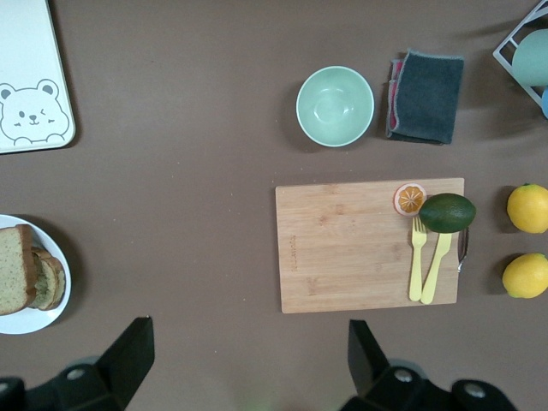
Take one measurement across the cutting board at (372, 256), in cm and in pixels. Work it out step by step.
Physical span ≈ 23.6 cm
Edge pixels: (369, 182), (375, 307)
Span in pixels = sqrt((375 - 369)^2 + (307 - 182)^2) = 125 px
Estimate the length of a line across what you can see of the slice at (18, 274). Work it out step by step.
Physical span ≈ 14.2 cm
Edge pixels: (18, 224), (18, 310)
Span in pixels = 310 - 224 = 86 px
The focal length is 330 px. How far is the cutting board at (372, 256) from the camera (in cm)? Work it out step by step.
Depth = focal length * physical span / span in pixels = 330 * 23.6 / 125 = 62.3 cm
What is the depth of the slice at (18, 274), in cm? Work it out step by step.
Depth = focal length * physical span / span in pixels = 330 * 14.2 / 86 = 54.5 cm
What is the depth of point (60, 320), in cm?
63.4
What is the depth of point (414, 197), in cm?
57.2
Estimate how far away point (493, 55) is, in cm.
54.3
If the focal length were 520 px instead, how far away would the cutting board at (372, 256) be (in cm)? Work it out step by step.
Depth = focal length * physical span / span in pixels = 520 * 23.6 / 125 = 98.2 cm
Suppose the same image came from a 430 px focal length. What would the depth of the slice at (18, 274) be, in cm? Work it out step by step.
Depth = focal length * physical span / span in pixels = 430 * 14.2 / 86 = 71.0 cm
